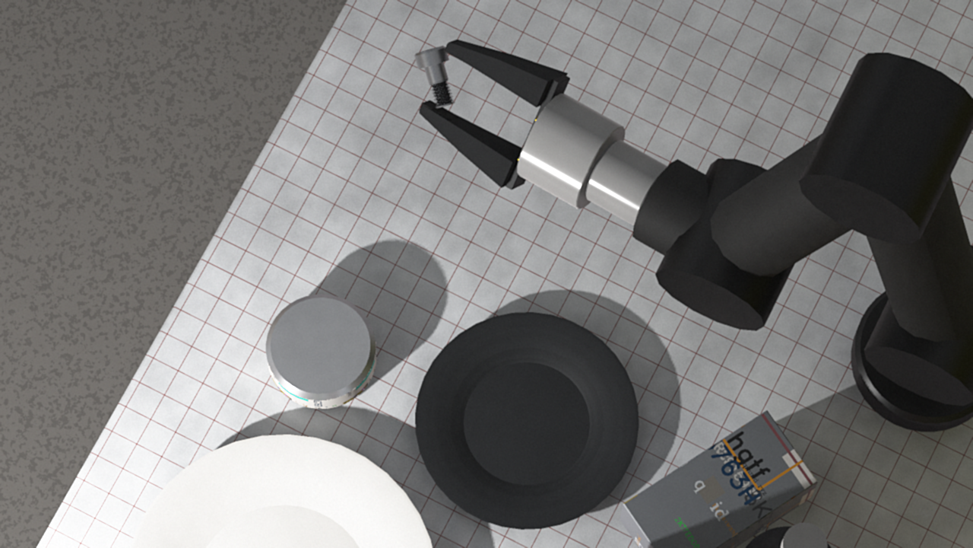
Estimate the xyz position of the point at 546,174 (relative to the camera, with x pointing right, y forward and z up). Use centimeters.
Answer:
(4.5, 240.0, 7.4)

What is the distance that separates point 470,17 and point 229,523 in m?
0.456

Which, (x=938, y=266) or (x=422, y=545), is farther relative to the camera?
(x=422, y=545)

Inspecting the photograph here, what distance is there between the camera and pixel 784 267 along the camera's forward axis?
2.319m

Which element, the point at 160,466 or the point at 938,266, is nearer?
the point at 938,266

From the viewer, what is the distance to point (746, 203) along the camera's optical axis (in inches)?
89.98

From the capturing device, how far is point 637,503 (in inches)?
95.51

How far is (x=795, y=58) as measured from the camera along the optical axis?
259.1 cm

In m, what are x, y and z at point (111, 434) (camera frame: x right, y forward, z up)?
(-0.291, 2.499, -0.125)

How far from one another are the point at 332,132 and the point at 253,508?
0.313m

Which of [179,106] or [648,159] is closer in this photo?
[648,159]

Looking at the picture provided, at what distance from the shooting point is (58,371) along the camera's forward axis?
323.7cm

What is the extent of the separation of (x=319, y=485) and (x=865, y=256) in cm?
46.7

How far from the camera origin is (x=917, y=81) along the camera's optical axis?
2116mm

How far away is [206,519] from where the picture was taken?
247.1 cm

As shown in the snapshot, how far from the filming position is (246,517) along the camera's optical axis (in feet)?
8.124

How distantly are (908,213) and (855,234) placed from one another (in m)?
0.445
